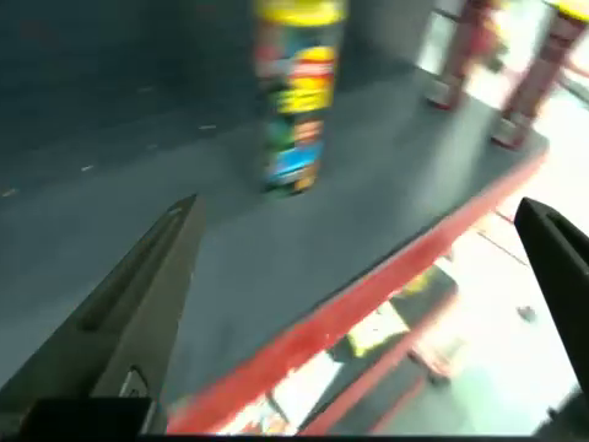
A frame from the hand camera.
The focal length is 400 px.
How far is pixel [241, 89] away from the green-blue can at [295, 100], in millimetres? Close to 174 mm.
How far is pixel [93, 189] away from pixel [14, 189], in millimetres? Close to 72 mm.
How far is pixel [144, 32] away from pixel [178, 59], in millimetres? Close to 47 mm.
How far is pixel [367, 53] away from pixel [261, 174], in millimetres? Close to 324 mm.
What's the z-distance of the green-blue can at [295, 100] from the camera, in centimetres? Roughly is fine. I'd estimate 39 cm.
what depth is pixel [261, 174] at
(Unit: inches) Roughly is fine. About 19 in from the camera.
